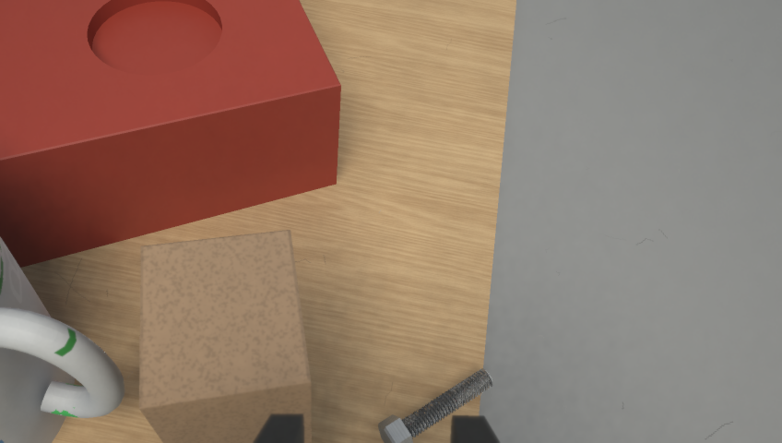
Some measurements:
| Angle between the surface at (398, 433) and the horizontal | 0 deg |
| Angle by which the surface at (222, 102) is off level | 0 deg |
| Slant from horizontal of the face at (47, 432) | 87 deg |
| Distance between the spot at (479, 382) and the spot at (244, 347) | 119 mm |
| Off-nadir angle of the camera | 34 deg |
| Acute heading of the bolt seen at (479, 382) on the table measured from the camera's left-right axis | 33 deg |
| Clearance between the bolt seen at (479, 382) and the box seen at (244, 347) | 25 mm |
